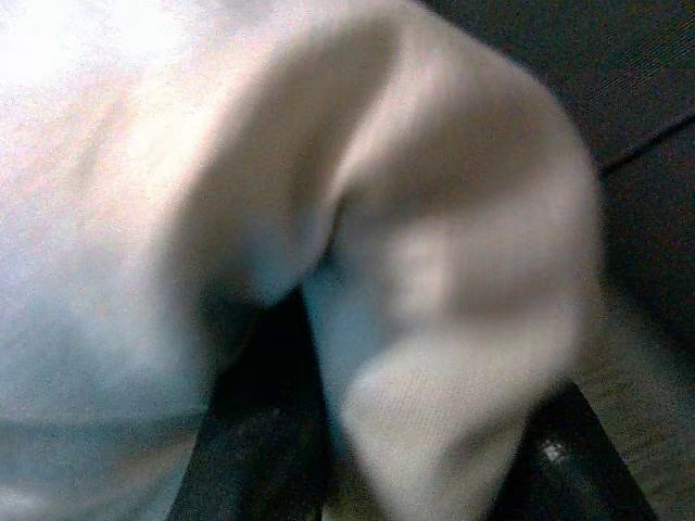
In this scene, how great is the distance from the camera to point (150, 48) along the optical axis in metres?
0.063

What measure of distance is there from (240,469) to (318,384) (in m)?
0.015

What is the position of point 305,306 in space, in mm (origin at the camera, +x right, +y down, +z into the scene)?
(-6, 8, 65)

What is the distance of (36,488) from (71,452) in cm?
1.3

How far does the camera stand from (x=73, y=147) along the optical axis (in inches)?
2.21

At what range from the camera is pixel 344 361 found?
6.1 centimetres

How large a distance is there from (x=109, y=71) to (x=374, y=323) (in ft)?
0.169

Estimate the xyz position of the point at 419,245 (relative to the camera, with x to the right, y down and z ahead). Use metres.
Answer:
(0.008, -0.001, 0.053)

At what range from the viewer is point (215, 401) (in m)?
0.060

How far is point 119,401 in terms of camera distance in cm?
6.3

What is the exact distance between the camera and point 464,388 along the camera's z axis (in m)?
0.054

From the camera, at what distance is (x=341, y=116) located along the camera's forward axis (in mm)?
56

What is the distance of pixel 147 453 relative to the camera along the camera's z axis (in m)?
0.070

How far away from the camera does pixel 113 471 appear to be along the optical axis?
7.2 cm

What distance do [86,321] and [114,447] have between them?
0.025m

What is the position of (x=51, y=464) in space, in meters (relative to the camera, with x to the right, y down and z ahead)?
(-0.048, 0.033, 0.071)

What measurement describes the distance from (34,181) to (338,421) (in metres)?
0.050

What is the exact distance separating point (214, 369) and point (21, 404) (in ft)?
0.086
